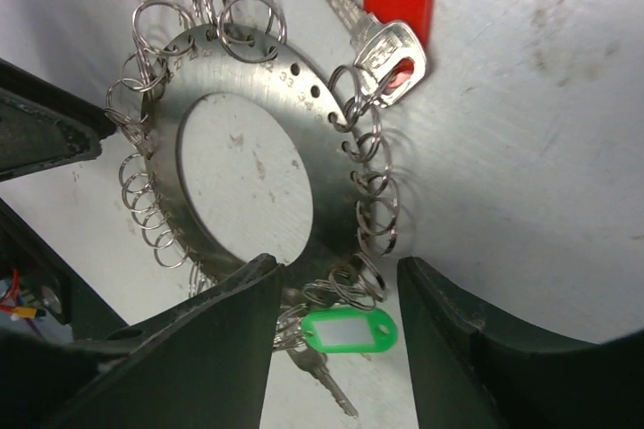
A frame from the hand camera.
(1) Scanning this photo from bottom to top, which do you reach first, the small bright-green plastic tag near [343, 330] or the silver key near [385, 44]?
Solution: the small bright-green plastic tag
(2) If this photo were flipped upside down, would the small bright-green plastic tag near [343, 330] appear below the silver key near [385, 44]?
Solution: no
